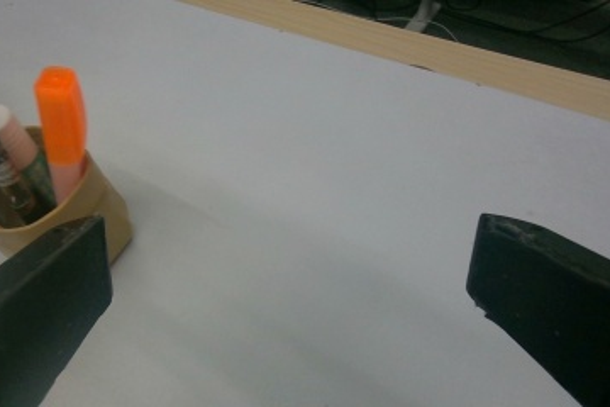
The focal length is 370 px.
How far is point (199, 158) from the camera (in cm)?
29.6
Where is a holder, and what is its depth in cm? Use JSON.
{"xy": [95, 199], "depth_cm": 19.9}
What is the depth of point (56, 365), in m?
0.070
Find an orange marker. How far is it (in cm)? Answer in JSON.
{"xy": [58, 94], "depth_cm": 15.7}
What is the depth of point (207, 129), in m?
0.315
